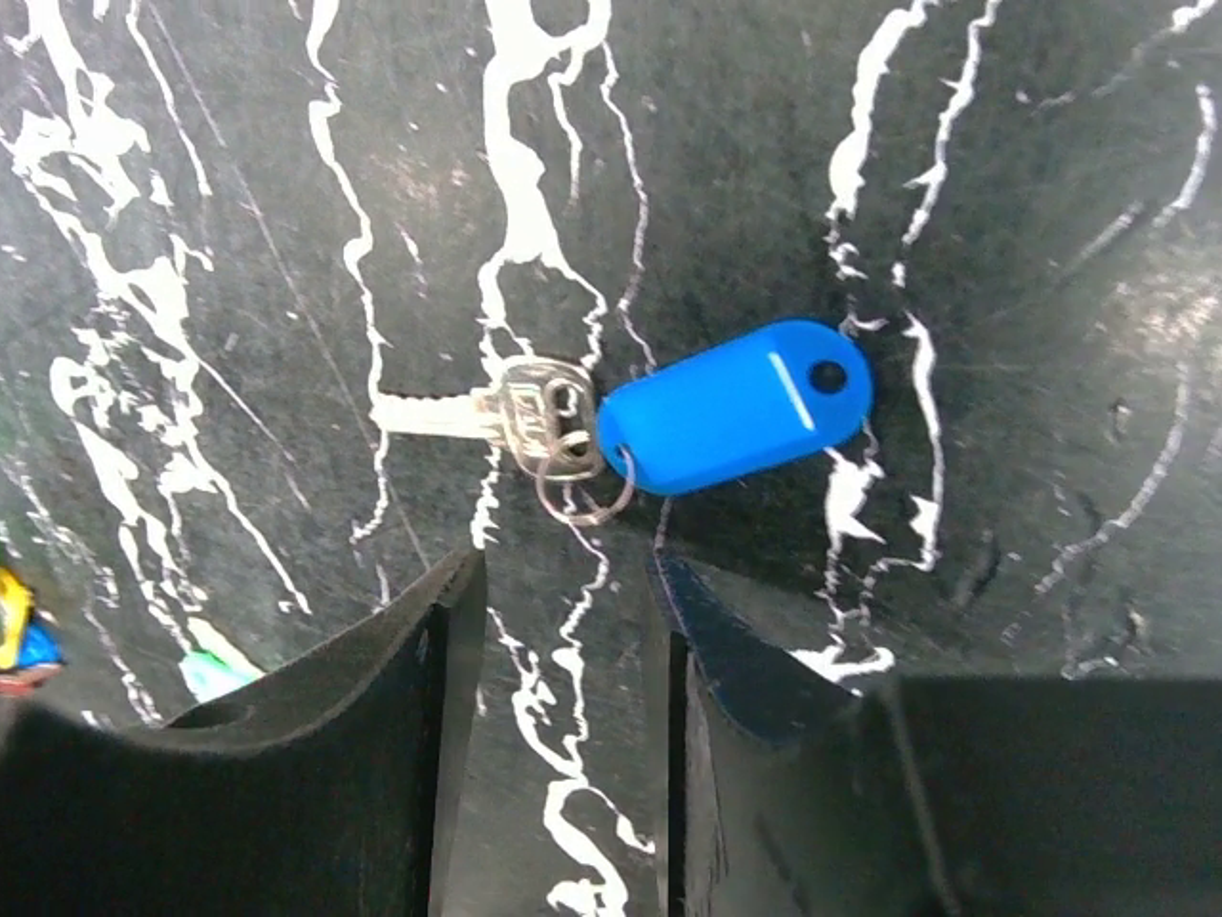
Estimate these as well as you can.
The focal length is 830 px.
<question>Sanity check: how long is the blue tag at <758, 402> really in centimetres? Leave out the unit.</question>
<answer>4.8</answer>
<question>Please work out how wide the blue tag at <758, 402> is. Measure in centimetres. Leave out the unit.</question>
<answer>2.1</answer>
